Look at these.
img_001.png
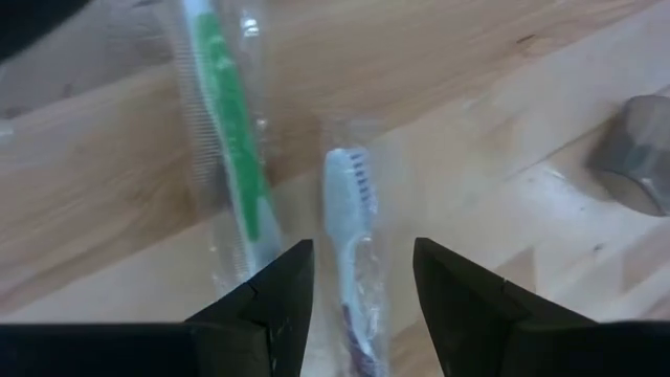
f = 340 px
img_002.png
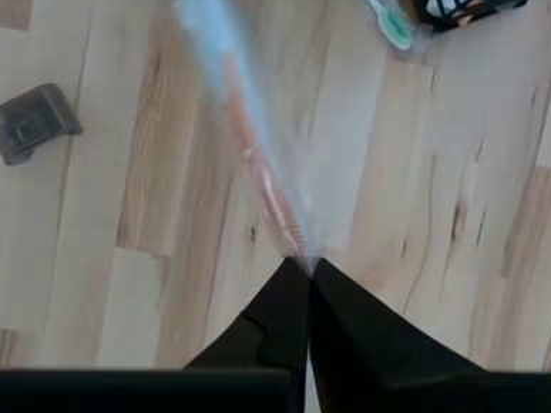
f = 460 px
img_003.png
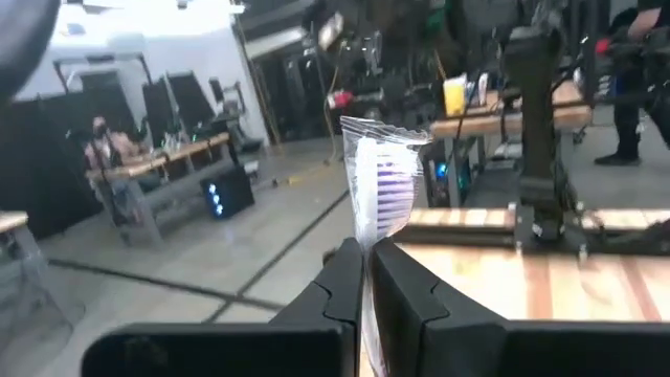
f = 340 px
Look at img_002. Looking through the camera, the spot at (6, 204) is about 34 centimeters away.
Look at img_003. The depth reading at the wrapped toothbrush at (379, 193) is 11 centimeters.
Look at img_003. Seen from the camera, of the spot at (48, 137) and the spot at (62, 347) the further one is the spot at (48, 137).
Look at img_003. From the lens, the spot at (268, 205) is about 397 centimeters away.
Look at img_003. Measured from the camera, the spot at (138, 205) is 328 centimeters away.
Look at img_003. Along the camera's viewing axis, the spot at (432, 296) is 7 centimeters out.
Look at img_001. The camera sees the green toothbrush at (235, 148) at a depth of 10 centimeters.
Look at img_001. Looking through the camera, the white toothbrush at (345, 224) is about 11 centimeters away.
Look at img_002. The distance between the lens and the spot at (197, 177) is 35 centimeters.
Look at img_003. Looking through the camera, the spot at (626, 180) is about 255 centimeters away.
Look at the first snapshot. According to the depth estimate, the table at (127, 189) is 9 centimeters from the camera.
